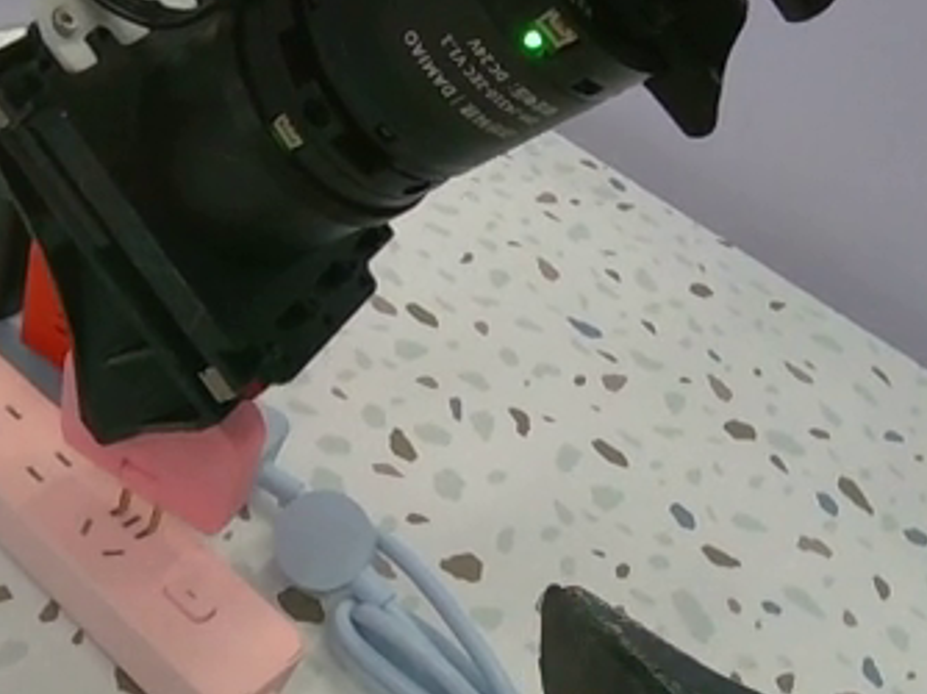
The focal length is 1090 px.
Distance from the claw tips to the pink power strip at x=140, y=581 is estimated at 21.0 cm.
